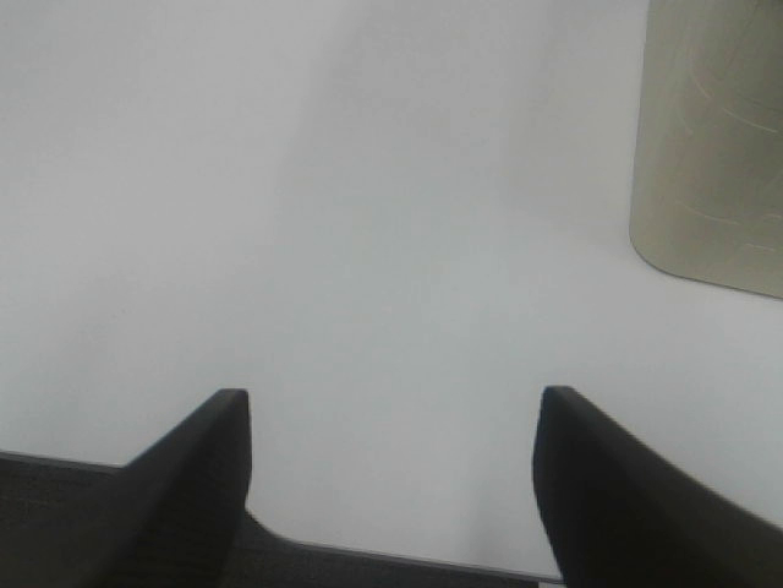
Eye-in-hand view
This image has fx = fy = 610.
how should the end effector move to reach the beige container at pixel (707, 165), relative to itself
Right: 161 millimetres, up: 13 millimetres, forward: 200 millimetres

